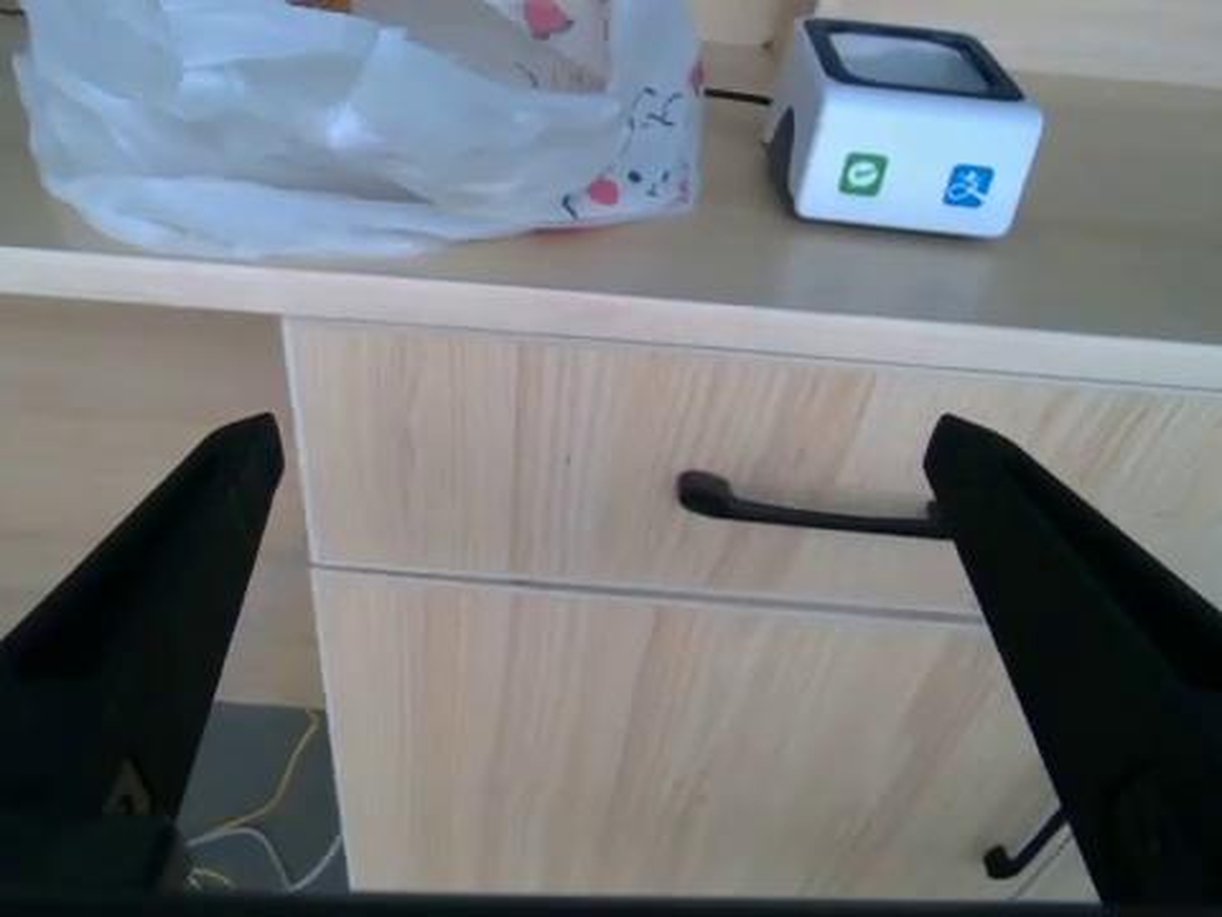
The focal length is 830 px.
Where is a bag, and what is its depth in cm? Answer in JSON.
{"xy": [347, 115], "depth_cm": 22.9}
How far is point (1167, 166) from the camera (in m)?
0.469
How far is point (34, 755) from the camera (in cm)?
6.9
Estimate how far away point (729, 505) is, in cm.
34.4
